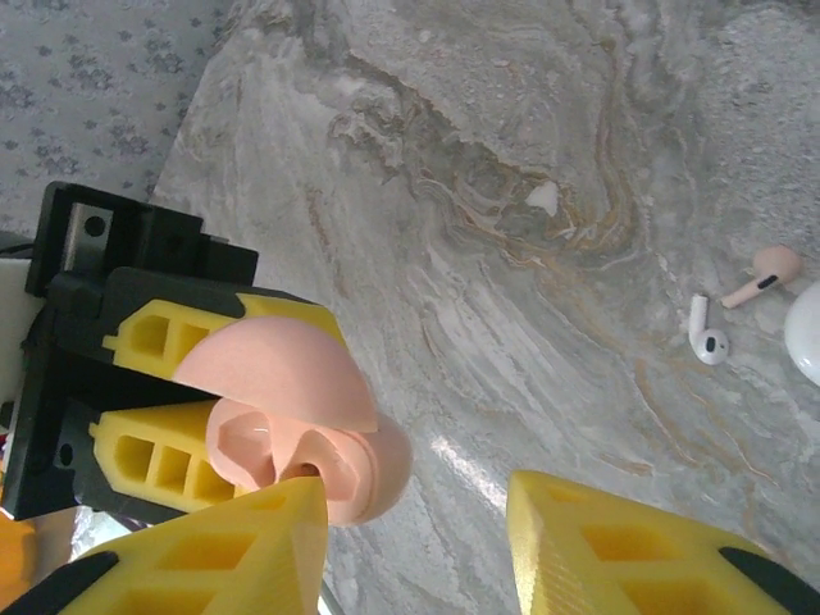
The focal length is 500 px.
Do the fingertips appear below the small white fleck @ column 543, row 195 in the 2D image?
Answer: Yes.
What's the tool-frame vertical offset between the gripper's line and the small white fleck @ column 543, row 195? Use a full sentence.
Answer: In the eye-in-hand camera, the up/down gap between the gripper's aim and the small white fleck @ column 543, row 195 is 0.8 cm up.
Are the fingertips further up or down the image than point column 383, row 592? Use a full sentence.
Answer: In the image, the fingertips appear further up.
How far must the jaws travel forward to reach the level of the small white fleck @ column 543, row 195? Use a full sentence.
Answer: Looking down the gripper's axis, the fingertips are behind the small white fleck @ column 543, row 195 by 21.8 cm.
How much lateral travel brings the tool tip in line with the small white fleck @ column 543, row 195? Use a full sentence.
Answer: Relative to the jaws, the side-to-side position of the small white fleck @ column 543, row 195 is 7.6 cm right.
